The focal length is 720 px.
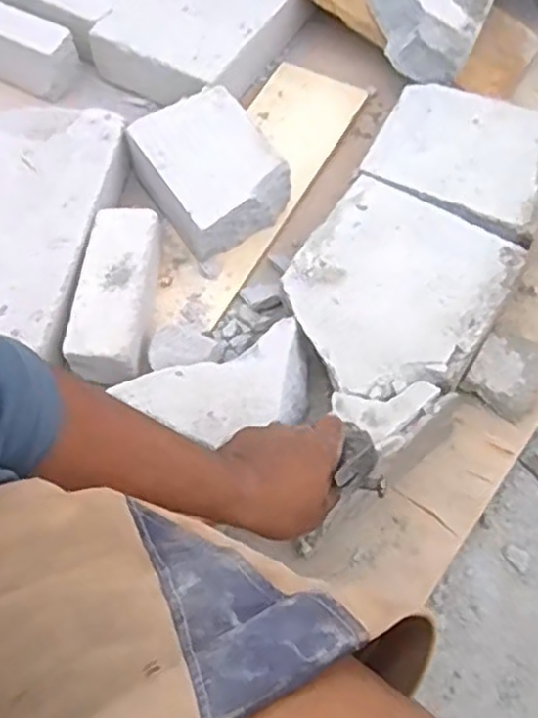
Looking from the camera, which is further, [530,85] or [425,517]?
[530,85]

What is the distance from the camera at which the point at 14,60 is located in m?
1.005

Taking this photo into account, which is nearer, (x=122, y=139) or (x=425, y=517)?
(x=425, y=517)

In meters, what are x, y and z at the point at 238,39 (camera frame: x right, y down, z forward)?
(-0.042, -0.419, 0.987)

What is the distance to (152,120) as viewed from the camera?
903mm

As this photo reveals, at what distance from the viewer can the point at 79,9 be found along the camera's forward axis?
39.45 inches

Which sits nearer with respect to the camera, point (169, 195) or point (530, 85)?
point (169, 195)

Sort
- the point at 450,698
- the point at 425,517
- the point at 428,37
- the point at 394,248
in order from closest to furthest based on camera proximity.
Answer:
the point at 450,698
the point at 425,517
the point at 394,248
the point at 428,37

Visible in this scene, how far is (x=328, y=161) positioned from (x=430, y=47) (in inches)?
7.26

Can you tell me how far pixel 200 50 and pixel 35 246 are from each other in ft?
1.182

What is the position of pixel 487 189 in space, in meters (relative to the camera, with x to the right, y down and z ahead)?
(0.252, -0.195, 0.870)

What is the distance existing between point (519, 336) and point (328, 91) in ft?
1.509

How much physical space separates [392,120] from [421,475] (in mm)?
454

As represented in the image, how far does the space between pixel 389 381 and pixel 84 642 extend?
556 millimetres

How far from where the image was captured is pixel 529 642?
69.0 centimetres

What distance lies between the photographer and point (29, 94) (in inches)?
39.53

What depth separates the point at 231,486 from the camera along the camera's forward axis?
497mm

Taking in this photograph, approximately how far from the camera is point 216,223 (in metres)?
0.835

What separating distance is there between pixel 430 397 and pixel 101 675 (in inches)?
22.09

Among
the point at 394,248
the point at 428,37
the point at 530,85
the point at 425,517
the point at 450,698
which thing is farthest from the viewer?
the point at 530,85

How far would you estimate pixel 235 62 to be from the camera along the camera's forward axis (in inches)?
38.70

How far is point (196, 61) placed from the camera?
96.0cm

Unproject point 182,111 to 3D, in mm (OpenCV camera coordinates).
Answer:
(-108, -305, 915)
